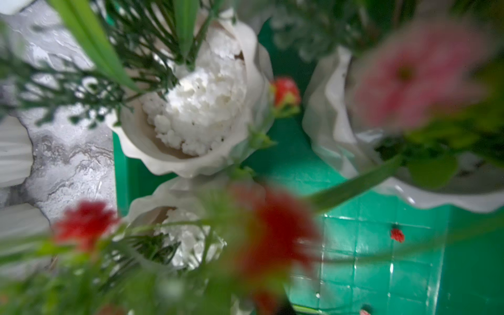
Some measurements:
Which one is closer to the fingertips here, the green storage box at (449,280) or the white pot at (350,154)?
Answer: The white pot, it's closer.
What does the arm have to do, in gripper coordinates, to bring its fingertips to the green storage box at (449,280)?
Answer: You'd move 15.2 cm to the right, 5.0 cm down and 1.8 cm forward.
